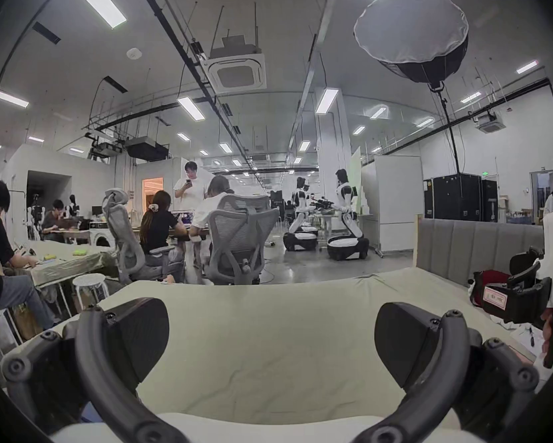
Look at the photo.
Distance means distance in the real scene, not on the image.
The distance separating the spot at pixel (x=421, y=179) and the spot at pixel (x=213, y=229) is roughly 3.6 m.
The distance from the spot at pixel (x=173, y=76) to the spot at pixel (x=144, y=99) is 1.7 m.
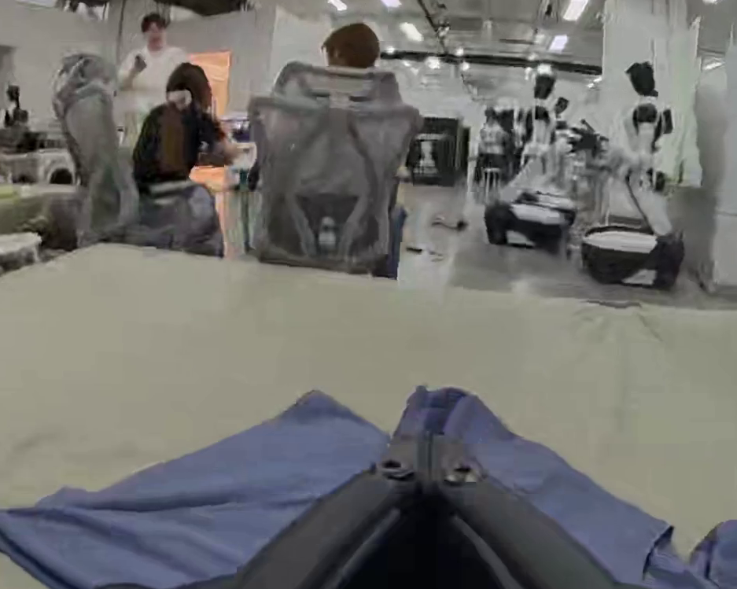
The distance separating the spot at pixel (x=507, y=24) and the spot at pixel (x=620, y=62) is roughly 3.0 m.
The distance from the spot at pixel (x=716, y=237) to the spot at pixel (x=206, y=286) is 3.0 m.
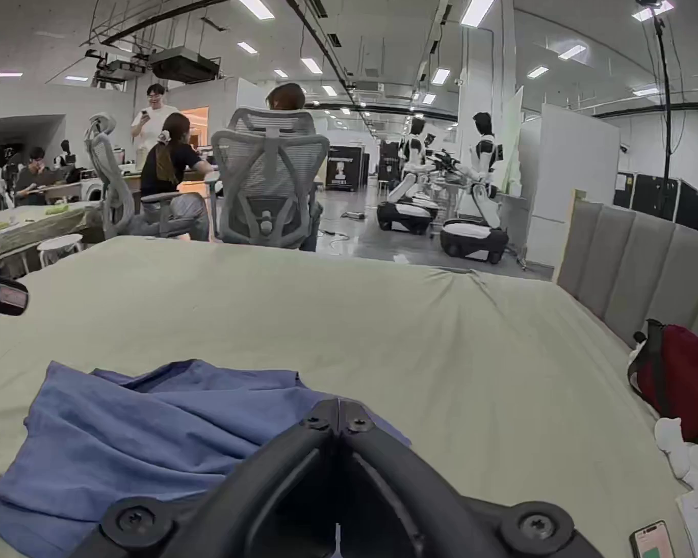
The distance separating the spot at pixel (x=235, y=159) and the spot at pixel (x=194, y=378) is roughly 1.0 m.
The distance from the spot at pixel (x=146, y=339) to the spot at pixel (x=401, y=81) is 8.6 m.
